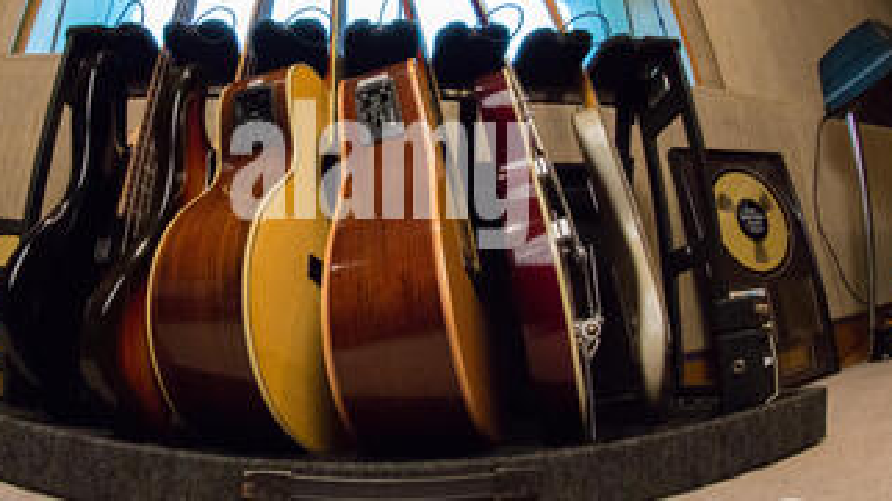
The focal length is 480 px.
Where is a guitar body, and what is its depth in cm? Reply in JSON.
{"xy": [405, 292], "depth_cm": 66.5}
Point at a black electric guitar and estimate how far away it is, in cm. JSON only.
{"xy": [153, 208], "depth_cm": 85.7}
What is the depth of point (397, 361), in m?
0.66
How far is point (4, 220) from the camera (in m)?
1.12
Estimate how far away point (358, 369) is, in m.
0.66
